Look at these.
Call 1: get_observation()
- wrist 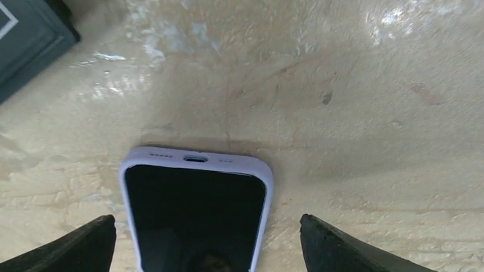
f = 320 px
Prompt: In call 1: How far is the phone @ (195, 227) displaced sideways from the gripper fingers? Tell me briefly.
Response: Just about 0.6 cm left.

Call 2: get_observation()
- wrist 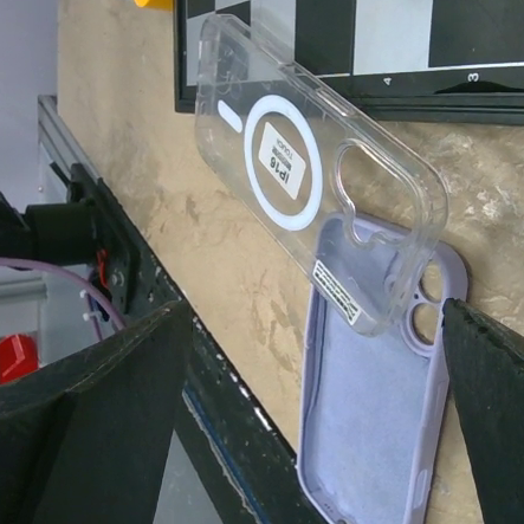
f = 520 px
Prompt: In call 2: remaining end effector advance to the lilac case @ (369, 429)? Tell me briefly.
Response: Close to 1.5 cm.

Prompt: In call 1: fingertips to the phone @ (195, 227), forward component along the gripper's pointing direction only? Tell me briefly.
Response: Looks like 2.4 cm.

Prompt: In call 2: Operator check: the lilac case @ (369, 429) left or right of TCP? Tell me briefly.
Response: Right for the lilac case @ (369, 429).

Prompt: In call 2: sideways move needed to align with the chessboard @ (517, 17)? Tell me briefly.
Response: 5.5 cm right or so.

